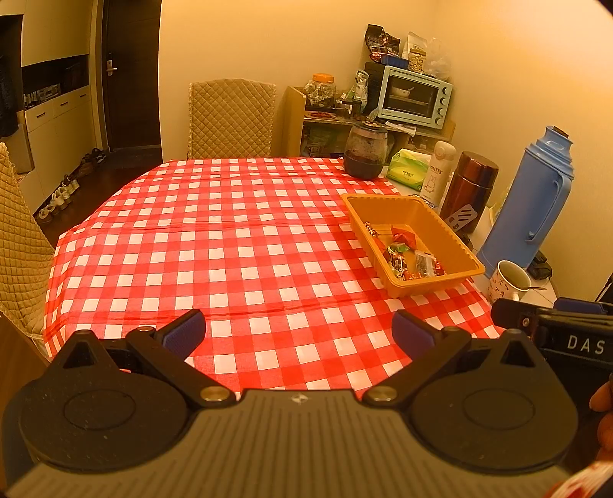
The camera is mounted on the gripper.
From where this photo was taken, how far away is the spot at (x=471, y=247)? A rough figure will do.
~0.6 m

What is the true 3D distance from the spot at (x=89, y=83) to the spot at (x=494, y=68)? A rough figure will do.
~3.5 m

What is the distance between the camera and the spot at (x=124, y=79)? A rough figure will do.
~2.4 m

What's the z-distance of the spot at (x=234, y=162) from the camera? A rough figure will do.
~0.8 m

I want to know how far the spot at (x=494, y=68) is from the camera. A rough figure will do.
~1.0 m

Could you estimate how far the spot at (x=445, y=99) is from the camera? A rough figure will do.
~1.3 m

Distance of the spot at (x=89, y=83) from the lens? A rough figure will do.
~2.1 m

